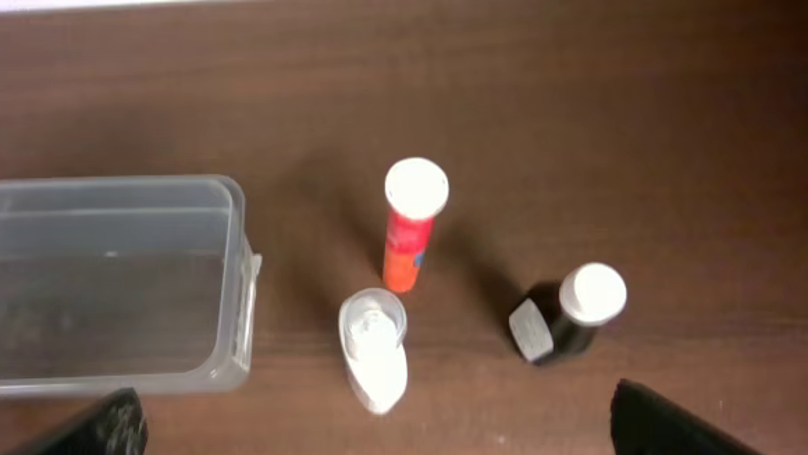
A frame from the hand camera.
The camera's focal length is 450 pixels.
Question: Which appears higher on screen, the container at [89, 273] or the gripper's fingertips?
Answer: the container at [89, 273]

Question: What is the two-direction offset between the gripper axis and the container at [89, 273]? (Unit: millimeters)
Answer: left 226 mm, then down 102 mm

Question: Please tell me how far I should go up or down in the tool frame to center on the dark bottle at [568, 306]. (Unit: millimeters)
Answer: down 67 mm

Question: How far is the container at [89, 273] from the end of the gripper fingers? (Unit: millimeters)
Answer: around 358 mm

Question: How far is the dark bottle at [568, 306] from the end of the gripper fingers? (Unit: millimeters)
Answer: around 205 mm

